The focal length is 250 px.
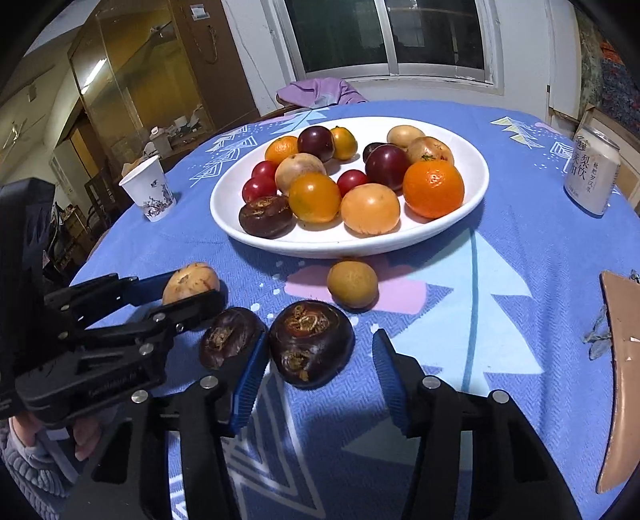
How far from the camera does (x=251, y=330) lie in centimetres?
12.1

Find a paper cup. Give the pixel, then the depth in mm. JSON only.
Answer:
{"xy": [147, 193], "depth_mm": 265}

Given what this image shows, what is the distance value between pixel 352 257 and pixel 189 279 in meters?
0.106

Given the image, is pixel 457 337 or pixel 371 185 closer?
pixel 457 337

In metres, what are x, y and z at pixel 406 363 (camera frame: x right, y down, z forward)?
(0.031, 0.033, 0.083)

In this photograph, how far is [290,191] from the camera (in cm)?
17.2

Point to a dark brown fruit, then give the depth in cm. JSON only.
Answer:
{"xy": [310, 345], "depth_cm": 10.9}

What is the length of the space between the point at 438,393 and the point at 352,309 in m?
0.082

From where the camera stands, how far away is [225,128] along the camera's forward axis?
38.87 inches

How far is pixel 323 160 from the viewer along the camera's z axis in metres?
0.218

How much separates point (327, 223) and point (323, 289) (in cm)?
5.4

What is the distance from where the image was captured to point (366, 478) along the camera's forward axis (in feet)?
0.265

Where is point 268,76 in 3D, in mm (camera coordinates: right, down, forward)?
(-298, -1099, 1028)

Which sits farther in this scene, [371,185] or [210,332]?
[371,185]

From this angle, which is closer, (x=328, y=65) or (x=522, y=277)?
(x=522, y=277)

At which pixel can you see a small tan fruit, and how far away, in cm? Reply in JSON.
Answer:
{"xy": [352, 284], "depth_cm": 12.7}

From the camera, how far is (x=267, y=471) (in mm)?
90

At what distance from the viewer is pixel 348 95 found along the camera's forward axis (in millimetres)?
812

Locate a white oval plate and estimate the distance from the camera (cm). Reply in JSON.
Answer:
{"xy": [476, 196], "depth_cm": 12.9}

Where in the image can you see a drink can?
(591, 176)

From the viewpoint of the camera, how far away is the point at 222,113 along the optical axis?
3.203 feet

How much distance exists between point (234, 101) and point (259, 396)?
4.581 ft
